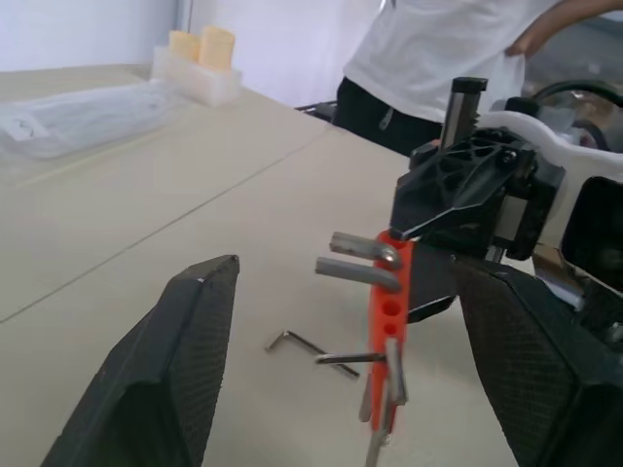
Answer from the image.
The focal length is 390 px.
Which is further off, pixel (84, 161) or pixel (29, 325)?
pixel (84, 161)

